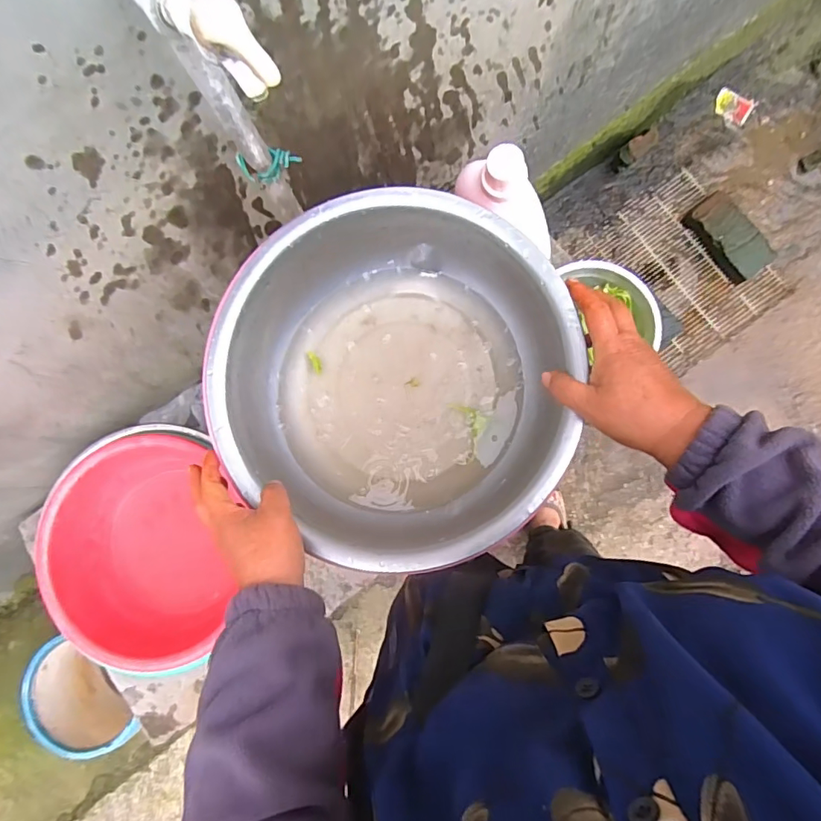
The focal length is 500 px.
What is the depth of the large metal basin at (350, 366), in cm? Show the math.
Opposite edges: (201, 378), (587, 378)
Physical size: about 38.6 cm
Size in pixels = 587 - 201 = 386 px
Depth = focal length * physical size / size in pixels = 500 * 38.6 / 386 = 50.0 cm
